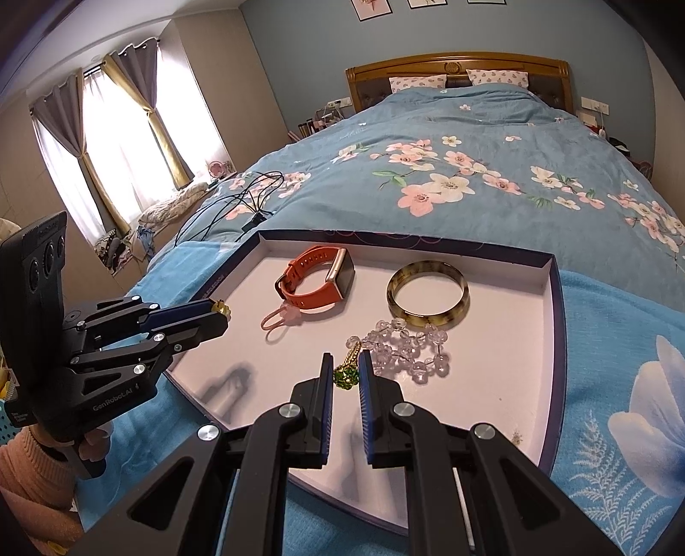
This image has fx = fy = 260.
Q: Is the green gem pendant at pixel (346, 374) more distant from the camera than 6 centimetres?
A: yep
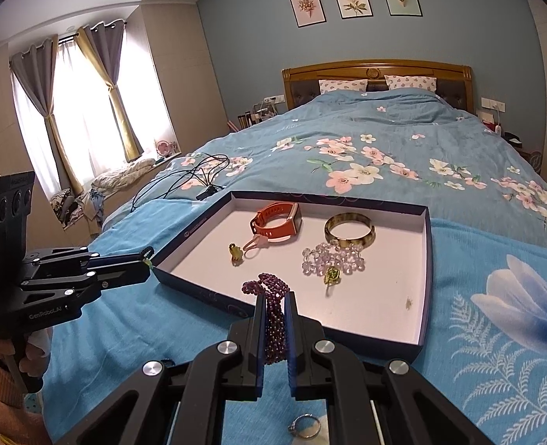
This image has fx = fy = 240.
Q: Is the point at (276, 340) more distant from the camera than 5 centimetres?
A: yep
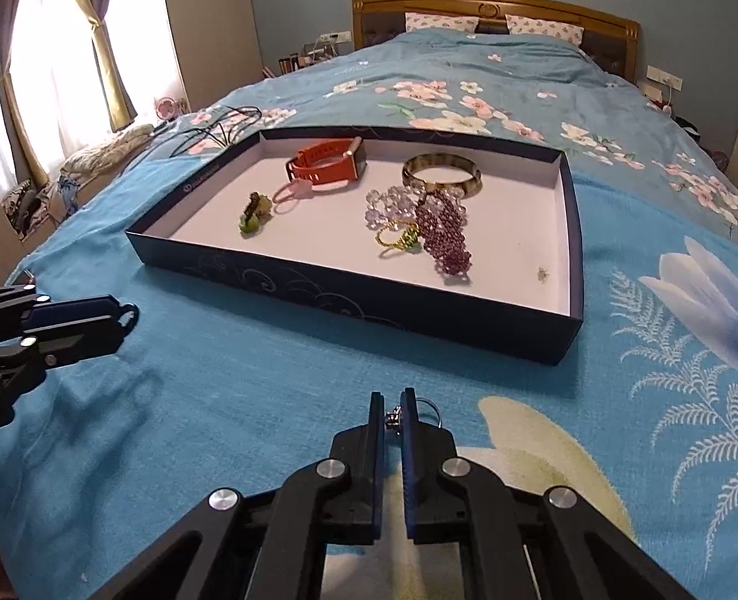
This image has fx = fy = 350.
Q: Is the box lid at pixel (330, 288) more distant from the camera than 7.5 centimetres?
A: yep
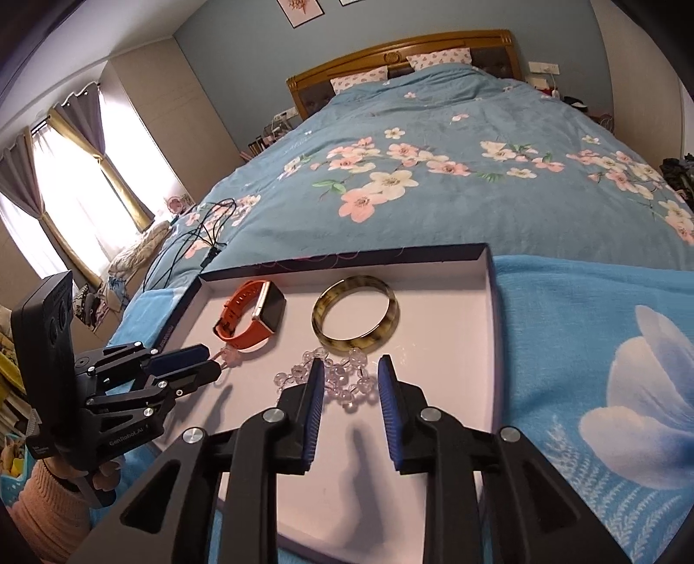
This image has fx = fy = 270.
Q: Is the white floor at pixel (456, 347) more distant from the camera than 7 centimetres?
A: yep
